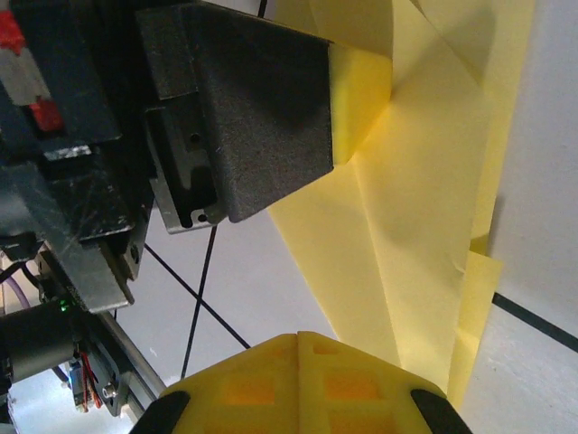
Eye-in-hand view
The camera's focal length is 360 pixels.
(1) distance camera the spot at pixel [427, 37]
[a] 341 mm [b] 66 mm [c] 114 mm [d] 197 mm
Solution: c
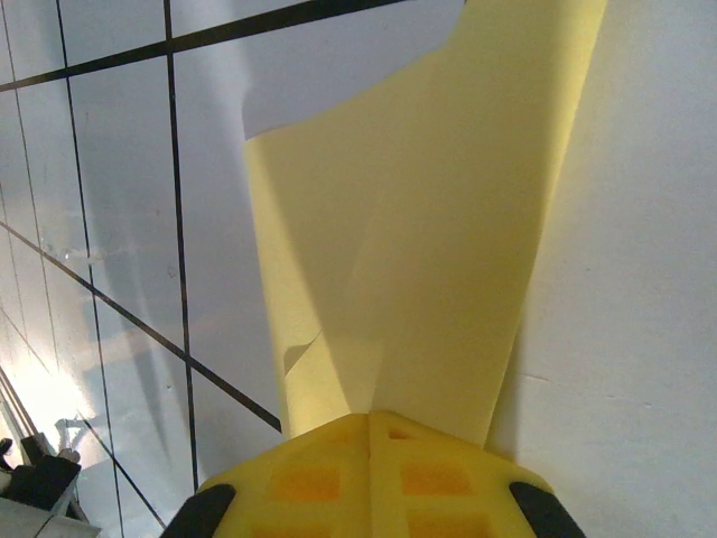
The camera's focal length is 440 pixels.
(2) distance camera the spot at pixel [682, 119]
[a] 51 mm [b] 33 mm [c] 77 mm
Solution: a
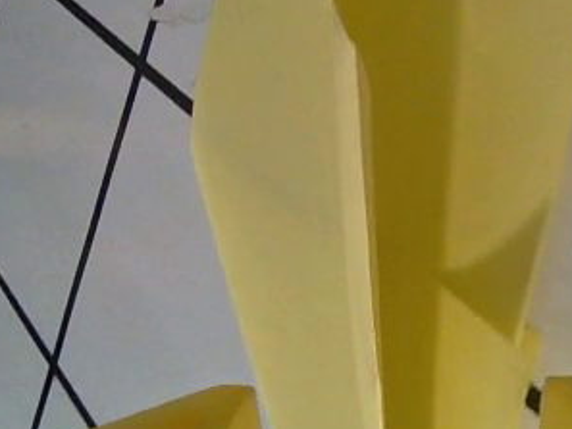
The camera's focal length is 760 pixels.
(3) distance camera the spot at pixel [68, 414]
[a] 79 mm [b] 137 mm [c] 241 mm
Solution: c
